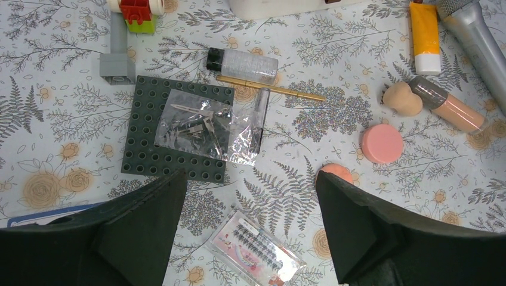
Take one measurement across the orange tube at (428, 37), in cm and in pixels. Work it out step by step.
Physical span ≈ 3.8 cm
Edge pixels: (412, 39), (439, 37)
Apparent span = √((439 - 412)² + (39 - 37)²) = 27 px
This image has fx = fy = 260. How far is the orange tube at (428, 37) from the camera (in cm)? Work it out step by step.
Depth = focal length × physical span / apparent span = 260 × 3.8 / 27 = 36.6 cm
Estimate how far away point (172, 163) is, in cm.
31.9
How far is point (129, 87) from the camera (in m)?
0.336
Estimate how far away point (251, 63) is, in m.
0.326
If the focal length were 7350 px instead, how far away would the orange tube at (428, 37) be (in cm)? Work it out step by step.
Depth = focal length × physical span / apparent span = 7350 × 3.8 / 27 = 1034.4 cm
